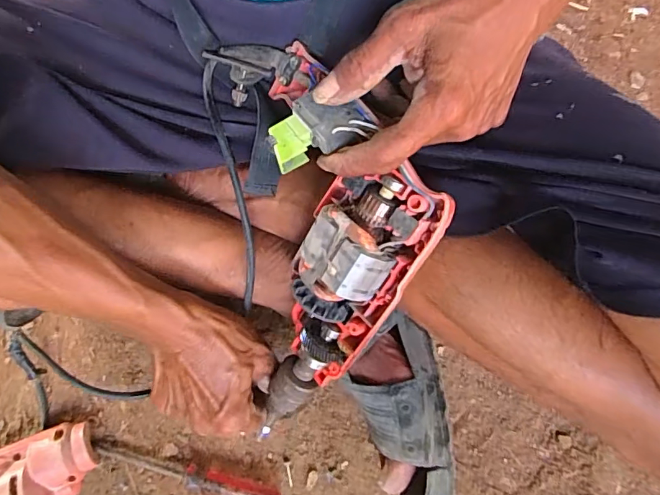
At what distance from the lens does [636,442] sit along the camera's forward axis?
27.8 centimetres

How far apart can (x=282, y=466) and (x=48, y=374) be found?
0.230 m

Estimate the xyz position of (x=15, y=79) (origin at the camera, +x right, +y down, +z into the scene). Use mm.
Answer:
(-194, -104, 250)

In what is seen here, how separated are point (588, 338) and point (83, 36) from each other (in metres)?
0.374

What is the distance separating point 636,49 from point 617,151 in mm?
350

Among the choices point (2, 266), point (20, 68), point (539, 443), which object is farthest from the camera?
point (539, 443)

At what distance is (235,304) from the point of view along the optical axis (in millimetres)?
368

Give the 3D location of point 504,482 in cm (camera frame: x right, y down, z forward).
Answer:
(14.3, 19.6, 42.6)

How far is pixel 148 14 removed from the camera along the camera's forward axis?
31.5 centimetres

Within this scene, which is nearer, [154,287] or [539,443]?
[154,287]

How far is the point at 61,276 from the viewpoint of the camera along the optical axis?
0.237 meters

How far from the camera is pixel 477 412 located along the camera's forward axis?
43.6 centimetres

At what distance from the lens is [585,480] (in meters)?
0.435

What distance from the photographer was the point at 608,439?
0.962ft

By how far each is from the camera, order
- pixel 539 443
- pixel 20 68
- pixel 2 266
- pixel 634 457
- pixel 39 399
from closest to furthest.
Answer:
pixel 2 266 < pixel 20 68 < pixel 634 457 < pixel 39 399 < pixel 539 443

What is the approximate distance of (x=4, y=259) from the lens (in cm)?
21.2

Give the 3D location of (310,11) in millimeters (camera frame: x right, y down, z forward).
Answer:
(-15, -166, 306)

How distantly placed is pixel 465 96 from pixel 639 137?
118 mm

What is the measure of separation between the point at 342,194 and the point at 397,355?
0.422 feet

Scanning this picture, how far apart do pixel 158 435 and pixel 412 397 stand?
23.1cm

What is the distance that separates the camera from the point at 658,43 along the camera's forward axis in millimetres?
549

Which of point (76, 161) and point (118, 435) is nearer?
point (76, 161)

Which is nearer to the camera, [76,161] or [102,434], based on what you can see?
[76,161]
